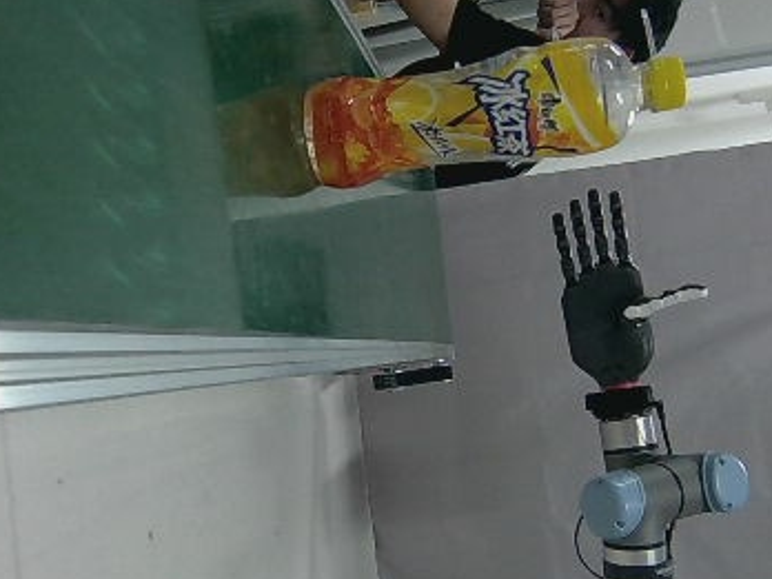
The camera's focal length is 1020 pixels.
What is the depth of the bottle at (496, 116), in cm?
59.8
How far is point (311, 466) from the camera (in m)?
1.383
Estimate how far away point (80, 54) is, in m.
0.286
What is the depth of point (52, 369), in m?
0.251
